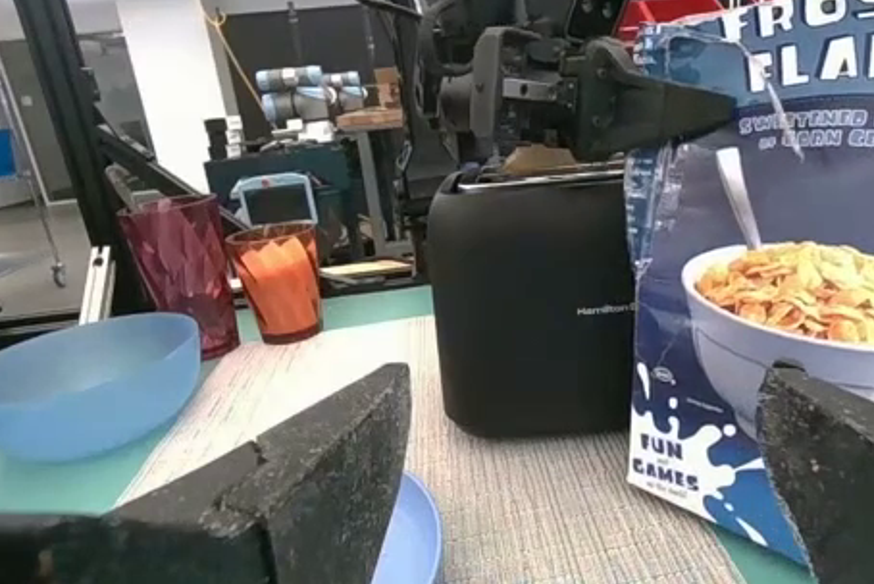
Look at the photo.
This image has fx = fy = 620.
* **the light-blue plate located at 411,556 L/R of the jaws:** left
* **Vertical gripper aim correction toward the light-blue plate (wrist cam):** down
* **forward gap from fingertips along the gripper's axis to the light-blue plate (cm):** 15.5
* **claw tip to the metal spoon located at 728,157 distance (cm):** 23.2
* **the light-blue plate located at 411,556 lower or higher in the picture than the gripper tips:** lower
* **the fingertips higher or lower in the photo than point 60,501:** higher
